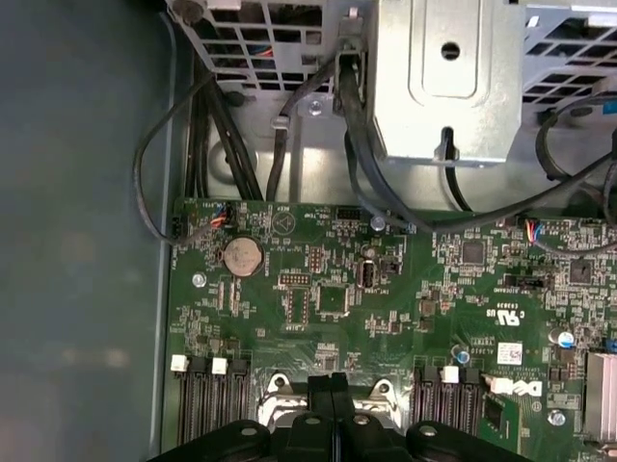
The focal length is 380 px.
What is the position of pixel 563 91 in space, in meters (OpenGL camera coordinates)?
(0.131, 0.073, -0.192)

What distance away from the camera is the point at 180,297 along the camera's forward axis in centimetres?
20.6

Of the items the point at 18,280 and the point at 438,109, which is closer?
the point at 18,280

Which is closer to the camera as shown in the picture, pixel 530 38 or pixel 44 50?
pixel 44 50

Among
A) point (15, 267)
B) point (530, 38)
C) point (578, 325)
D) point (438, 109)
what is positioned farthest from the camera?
point (578, 325)

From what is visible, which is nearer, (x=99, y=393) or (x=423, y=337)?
(x=99, y=393)

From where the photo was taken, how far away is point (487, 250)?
0.669ft

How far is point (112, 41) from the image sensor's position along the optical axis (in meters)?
0.142

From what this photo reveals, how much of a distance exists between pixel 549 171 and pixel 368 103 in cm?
11.8

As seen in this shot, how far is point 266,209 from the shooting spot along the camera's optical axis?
0.207 meters

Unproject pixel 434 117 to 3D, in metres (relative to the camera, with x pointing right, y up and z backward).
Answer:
(0.041, 0.038, -0.123)

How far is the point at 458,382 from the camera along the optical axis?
0.195m

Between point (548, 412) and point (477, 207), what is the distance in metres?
0.116

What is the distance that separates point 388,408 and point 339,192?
119mm

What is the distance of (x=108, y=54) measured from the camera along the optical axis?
14.0 cm

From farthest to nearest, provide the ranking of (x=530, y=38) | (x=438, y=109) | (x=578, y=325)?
1. (x=578, y=325)
2. (x=530, y=38)
3. (x=438, y=109)

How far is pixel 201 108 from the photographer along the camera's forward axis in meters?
0.220

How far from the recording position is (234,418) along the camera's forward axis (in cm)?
20.2

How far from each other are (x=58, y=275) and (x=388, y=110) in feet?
0.386

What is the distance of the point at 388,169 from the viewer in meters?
0.219

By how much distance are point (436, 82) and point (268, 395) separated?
6.61 inches

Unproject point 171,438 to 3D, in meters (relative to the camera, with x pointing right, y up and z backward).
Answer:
(-0.073, -0.110, -0.204)

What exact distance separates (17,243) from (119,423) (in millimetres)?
101
